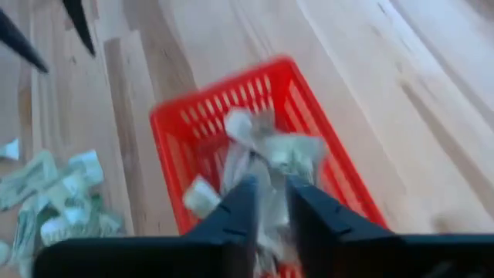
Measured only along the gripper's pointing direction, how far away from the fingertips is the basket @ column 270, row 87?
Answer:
About 109 mm
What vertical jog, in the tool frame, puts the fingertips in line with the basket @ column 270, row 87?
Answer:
Up 24 mm
